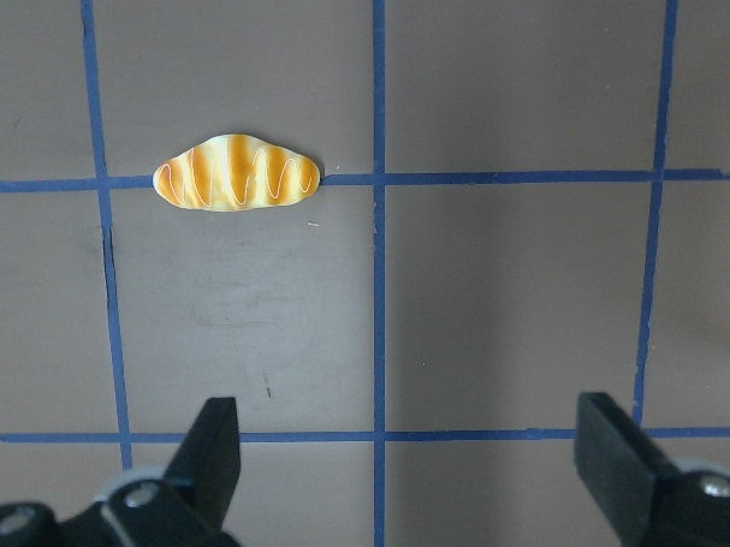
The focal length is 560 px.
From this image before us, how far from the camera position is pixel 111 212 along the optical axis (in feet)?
1.613

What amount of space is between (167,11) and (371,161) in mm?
206

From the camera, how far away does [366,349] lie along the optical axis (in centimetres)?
51.4

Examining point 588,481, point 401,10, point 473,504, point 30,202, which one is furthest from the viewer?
point 473,504

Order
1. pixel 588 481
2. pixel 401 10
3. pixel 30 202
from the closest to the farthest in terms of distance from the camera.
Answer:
1. pixel 588 481
2. pixel 401 10
3. pixel 30 202

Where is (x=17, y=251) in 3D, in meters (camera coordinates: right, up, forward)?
(-0.309, 0.019, 0.499)

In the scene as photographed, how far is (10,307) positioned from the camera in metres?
0.509

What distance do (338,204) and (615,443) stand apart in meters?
0.386

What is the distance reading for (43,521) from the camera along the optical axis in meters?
0.092

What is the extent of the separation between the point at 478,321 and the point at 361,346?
0.108 meters

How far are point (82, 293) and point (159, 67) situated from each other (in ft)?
0.691

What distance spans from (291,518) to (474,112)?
415mm

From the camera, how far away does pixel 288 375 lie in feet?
1.704

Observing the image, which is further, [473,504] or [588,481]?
[473,504]

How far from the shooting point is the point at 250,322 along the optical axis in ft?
1.673

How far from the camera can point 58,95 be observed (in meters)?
0.473

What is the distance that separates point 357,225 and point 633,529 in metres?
0.394

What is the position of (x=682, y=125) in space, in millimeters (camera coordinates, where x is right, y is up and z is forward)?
(268, 125, 472)

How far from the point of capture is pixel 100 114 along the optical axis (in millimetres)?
476

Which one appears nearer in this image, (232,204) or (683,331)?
(232,204)

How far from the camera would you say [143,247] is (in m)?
0.497

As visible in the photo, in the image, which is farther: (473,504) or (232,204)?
(473,504)

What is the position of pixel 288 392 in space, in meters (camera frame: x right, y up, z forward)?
(-0.071, -0.110, 0.522)
